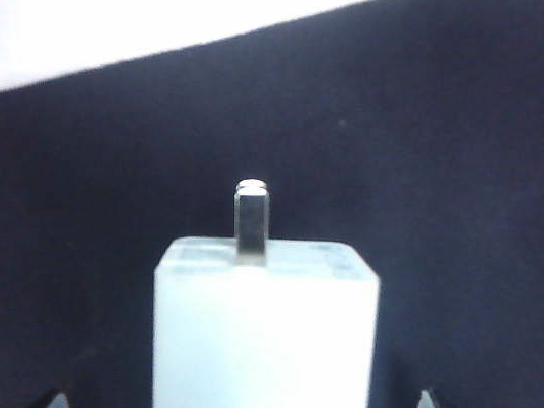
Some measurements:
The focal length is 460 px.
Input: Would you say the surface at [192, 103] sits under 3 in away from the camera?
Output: No
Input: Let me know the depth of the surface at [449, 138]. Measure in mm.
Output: 117 mm
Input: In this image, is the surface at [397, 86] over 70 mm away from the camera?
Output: Yes
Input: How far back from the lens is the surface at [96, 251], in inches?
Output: 4.6 in
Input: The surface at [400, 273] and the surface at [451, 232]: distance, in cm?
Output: 1.7 cm
